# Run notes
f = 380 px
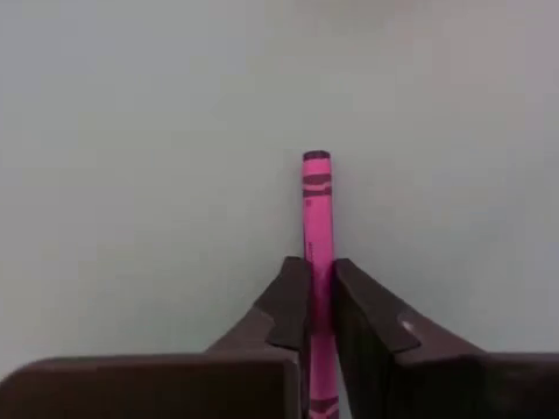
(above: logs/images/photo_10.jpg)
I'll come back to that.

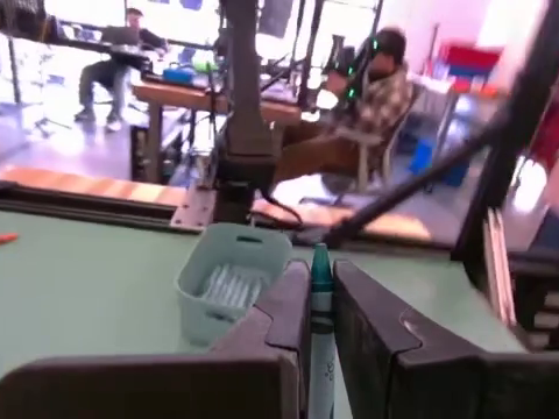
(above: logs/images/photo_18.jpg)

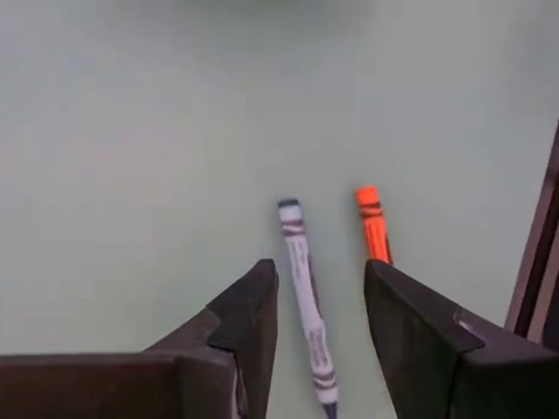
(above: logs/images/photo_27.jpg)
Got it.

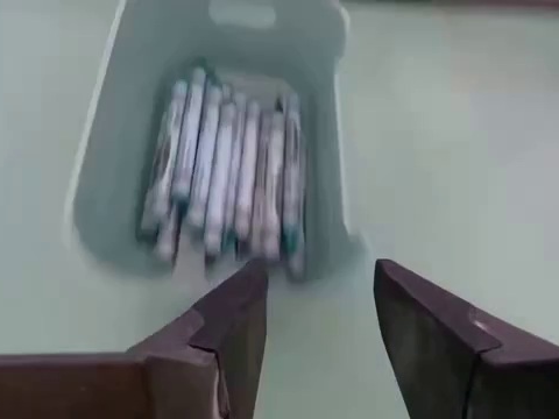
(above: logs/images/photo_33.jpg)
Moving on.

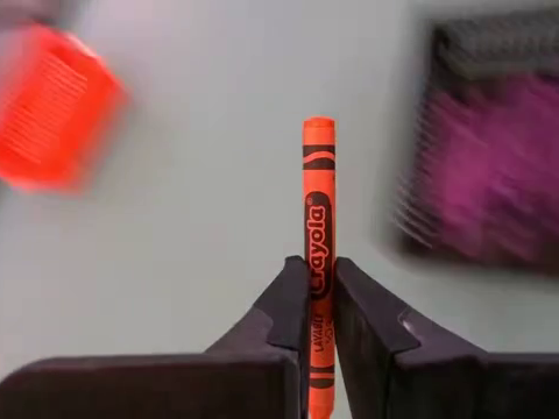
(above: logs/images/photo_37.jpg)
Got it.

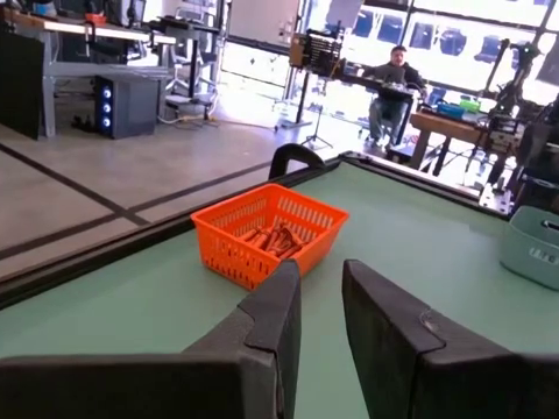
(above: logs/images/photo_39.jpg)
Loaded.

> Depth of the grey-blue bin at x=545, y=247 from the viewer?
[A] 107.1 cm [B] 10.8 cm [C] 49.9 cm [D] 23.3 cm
C
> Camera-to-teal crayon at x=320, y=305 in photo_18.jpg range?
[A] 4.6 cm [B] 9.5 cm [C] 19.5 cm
B
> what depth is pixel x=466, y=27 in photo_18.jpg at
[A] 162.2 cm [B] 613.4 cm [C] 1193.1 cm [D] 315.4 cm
D
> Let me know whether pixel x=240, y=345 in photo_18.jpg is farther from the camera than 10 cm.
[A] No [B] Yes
A
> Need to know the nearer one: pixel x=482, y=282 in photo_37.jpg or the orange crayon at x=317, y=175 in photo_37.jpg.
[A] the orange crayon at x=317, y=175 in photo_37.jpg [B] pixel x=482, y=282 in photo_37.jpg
A
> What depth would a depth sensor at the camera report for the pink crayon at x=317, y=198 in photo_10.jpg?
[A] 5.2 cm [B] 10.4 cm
B
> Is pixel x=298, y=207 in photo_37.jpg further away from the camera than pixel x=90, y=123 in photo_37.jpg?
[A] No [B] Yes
A
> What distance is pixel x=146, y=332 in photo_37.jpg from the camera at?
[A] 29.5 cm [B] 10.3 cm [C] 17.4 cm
A
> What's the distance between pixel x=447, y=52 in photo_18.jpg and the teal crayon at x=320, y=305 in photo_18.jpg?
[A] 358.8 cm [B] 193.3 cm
A
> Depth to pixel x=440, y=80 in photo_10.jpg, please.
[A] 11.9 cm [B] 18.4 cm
A
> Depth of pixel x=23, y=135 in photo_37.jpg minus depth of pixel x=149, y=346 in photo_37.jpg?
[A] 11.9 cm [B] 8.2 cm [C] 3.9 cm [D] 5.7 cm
B
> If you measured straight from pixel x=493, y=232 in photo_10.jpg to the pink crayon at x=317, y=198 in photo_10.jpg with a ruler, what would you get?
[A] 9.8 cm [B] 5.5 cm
B
